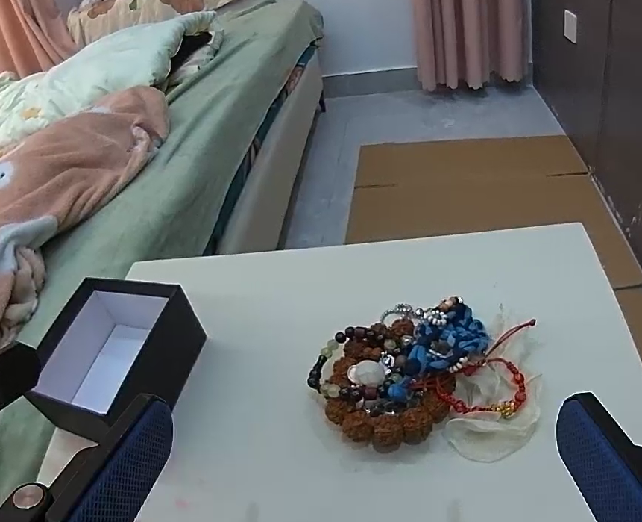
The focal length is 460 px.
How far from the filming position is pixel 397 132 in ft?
4.942

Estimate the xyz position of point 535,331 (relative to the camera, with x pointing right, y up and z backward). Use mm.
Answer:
(151, -50, -298)

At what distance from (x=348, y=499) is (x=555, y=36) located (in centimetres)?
152.8

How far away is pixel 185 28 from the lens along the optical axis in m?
0.966

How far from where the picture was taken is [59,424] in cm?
29.7

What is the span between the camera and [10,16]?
1532mm

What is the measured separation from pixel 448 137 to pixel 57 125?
45.91 inches

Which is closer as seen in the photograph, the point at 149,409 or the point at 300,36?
the point at 149,409

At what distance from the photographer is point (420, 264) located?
37.7 centimetres

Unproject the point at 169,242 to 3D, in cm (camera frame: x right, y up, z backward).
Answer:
(-19.2, 2.4, -56.1)

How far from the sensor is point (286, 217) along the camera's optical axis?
1.243 m

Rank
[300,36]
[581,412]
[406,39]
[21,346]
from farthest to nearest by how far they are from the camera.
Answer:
[406,39] → [300,36] → [21,346] → [581,412]

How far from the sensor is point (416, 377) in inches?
10.62

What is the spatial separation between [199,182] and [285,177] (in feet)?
1.539

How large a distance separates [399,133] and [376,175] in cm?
26.7

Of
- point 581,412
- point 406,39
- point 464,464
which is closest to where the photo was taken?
point 581,412

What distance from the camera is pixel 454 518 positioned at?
22.0 cm

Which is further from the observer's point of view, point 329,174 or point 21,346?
point 329,174

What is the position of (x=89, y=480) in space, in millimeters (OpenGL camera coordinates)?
(-44, -40, -71)

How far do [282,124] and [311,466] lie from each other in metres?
0.959

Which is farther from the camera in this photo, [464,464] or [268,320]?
[268,320]

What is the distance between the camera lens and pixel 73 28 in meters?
1.691

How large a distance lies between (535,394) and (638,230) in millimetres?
841
